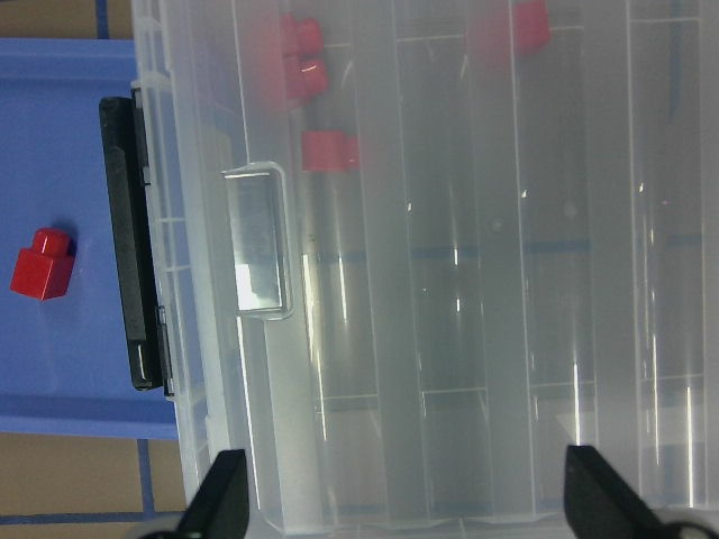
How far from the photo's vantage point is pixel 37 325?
46.8 centimetres

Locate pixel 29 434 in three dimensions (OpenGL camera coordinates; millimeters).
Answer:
(-294, -143, -458)

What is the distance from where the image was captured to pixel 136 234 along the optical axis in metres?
0.308

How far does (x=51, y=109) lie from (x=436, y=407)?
424 millimetres

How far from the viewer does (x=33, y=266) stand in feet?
1.416

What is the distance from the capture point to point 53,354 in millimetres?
470

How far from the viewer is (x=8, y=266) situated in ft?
1.521

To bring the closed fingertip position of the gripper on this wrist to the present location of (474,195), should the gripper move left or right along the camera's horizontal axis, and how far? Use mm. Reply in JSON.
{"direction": "right", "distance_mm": 83}

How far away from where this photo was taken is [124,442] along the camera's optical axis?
0.475 metres

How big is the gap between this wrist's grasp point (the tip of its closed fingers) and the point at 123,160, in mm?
242

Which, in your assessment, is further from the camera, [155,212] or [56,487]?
[56,487]

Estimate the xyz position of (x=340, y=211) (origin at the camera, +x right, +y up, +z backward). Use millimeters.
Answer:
(-18, 51, -446)

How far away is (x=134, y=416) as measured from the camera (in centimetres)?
45.8

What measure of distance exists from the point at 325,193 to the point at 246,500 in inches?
12.78

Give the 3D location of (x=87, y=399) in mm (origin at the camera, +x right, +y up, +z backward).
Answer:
(-250, -116, -473)

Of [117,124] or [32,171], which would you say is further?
[32,171]

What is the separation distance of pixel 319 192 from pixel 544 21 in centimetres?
23.1

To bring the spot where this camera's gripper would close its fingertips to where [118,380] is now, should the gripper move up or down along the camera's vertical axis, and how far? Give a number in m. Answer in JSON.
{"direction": "down", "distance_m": 0.040}

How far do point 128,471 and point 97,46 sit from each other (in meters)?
0.372

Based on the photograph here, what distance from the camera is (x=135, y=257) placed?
1.012 feet

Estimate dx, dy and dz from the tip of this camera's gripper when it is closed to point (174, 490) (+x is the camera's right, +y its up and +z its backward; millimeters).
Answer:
(-185, -144, -319)

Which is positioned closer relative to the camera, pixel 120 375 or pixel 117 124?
pixel 117 124

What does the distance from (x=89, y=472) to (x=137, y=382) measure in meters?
0.232

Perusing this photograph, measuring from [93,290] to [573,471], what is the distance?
1.443ft

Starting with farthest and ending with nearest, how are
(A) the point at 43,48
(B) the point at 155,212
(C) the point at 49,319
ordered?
(C) the point at 49,319 > (A) the point at 43,48 > (B) the point at 155,212

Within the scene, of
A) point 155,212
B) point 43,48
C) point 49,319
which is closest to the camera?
point 155,212

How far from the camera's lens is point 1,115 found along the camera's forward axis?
0.448 meters
